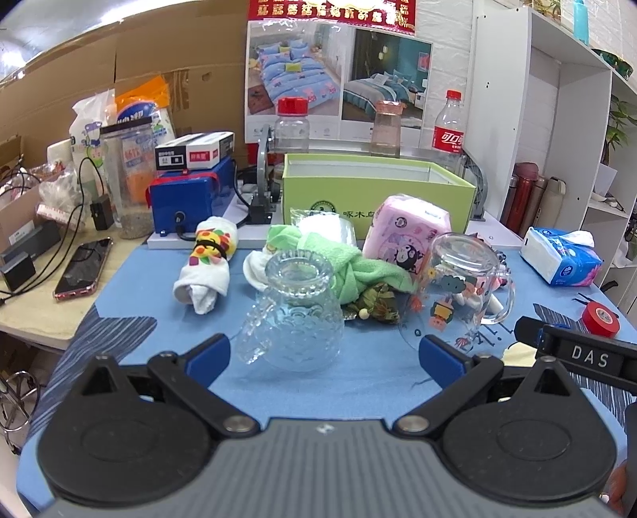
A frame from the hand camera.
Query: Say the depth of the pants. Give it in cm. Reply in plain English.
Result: The camera can't see the pants from here.
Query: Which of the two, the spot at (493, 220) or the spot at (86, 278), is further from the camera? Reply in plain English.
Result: From the camera's viewpoint, the farther of the spot at (493, 220) and the spot at (86, 278) is the spot at (493, 220).
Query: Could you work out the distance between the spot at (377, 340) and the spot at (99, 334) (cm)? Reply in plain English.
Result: Measured in 3D, the distance from the spot at (377, 340) to the spot at (99, 334) is 29.5 centimeters.
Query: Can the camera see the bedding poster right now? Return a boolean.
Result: True
